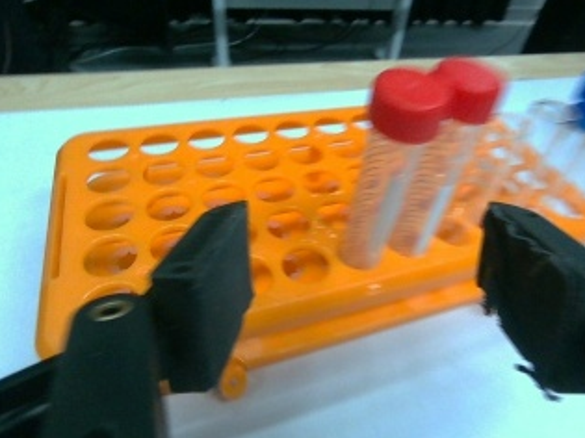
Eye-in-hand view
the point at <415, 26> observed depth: 219 centimeters.
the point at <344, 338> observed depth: 17 centimeters.
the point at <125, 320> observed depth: 7 centimeters.
